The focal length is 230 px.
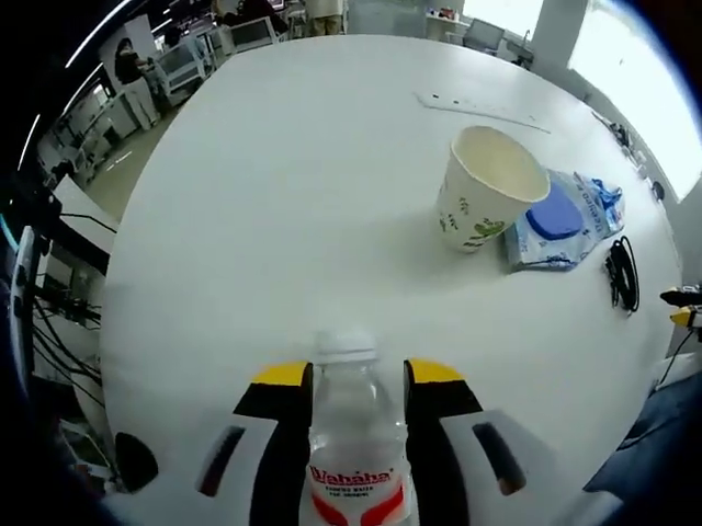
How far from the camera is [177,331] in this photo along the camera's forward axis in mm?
142

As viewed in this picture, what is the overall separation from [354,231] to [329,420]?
5.45 inches

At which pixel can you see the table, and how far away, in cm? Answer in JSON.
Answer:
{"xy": [285, 198], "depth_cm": 19.2}

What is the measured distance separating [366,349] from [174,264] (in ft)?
0.62

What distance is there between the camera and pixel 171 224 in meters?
0.18

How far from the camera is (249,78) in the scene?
33.1cm

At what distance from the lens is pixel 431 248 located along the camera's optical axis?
6.85 inches

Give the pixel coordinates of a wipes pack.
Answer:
(565, 219)

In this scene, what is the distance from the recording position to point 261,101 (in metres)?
0.27

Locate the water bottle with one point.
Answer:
[354, 438]

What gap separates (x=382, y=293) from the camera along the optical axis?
0.524ft

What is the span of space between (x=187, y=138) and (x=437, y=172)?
36.1 cm

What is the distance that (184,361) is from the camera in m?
0.13

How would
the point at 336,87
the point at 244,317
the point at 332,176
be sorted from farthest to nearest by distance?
the point at 336,87, the point at 332,176, the point at 244,317

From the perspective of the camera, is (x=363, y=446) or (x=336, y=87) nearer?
(x=363, y=446)

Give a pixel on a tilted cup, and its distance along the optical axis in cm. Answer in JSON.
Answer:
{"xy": [488, 185], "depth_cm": 9.9}

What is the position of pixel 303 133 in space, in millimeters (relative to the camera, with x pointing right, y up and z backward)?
(-63, 146, -232)

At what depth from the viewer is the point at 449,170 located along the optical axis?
0.12m

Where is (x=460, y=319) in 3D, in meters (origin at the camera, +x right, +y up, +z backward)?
(0.073, -0.042, -0.152)

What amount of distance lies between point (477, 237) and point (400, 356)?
3.79 inches

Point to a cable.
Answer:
[623, 274]

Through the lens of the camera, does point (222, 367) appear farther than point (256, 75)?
No
